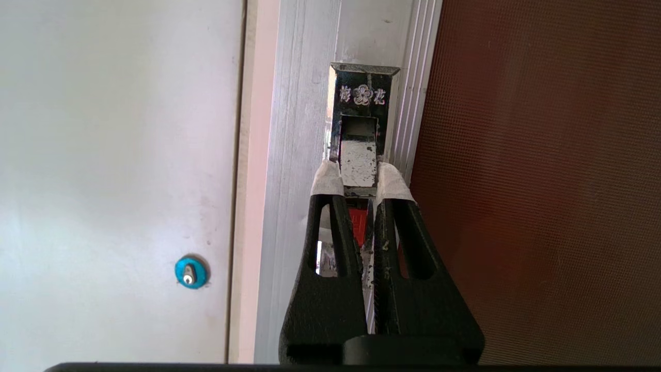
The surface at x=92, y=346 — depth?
Roughly 19.5 in.
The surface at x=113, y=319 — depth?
Roughly 18.7 in.
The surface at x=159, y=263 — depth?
Roughly 17.3 in.
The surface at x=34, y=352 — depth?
Roughly 19.6 in.
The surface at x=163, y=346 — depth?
Roughly 18.9 in.
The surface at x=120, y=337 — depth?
Roughly 19.1 in.
